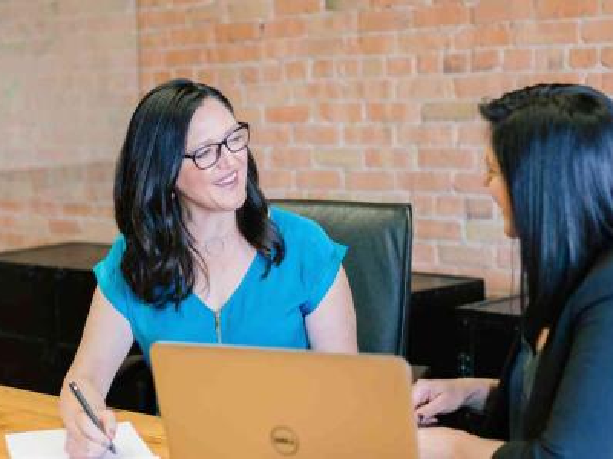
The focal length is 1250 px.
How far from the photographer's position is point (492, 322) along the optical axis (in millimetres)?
3127

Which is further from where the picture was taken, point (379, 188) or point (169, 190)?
point (379, 188)

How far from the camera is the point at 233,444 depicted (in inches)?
59.9

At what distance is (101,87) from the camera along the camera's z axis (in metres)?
4.52

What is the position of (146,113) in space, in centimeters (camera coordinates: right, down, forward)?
(-29, -21, 226)

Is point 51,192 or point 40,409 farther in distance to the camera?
point 51,192

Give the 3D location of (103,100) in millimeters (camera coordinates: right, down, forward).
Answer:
(-741, -473, 4522)

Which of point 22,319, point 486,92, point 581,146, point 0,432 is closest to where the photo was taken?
point 581,146

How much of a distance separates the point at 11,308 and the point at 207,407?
2.87 meters

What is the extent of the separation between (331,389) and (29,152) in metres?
3.61

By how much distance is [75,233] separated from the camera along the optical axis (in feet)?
15.5

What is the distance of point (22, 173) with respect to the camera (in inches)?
191

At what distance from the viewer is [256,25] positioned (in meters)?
4.06

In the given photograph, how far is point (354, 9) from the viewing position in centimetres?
380

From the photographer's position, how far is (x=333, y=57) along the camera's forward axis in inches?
152

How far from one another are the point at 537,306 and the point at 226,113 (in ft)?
2.90

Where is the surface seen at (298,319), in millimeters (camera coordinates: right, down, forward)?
(-16, 172, 2390)

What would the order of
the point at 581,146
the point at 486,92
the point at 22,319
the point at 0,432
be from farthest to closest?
the point at 22,319 > the point at 486,92 > the point at 0,432 > the point at 581,146

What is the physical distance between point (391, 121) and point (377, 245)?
1.29 meters

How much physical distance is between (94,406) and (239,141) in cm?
56

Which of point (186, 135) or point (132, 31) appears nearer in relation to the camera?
point (186, 135)

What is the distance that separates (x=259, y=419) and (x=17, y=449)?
25.0 inches

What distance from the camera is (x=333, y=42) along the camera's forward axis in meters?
3.87
